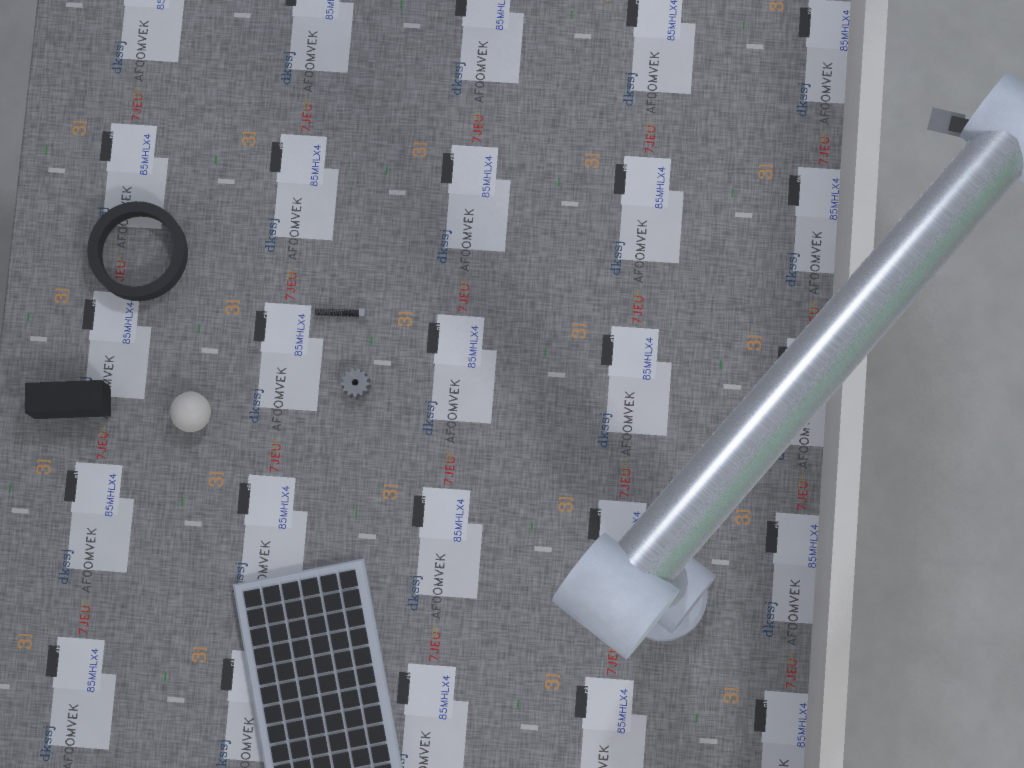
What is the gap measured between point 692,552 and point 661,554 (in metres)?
0.030

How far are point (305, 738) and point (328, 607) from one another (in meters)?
0.128

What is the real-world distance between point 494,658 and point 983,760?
827mm

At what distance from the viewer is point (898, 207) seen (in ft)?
10.873

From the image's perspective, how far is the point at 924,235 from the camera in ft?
7.032

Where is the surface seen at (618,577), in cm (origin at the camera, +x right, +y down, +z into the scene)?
(7.9, 14.4, 202.6)

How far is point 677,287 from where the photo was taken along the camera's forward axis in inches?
105.60

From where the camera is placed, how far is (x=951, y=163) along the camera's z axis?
2180mm

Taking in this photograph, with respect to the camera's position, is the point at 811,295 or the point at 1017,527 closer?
the point at 811,295

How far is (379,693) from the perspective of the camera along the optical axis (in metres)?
2.620

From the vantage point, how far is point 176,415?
2652mm

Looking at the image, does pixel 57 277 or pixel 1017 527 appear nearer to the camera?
pixel 57 277

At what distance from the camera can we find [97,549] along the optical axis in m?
2.671

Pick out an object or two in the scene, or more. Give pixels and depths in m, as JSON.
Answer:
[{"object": "bolt", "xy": [343, 312], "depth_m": 2.686}]

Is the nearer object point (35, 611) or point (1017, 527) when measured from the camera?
point (35, 611)

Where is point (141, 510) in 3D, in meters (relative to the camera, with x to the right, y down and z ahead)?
(-0.365, 0.124, 2.675)

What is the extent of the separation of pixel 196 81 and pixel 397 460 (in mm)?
438

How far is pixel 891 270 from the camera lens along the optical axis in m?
2.132
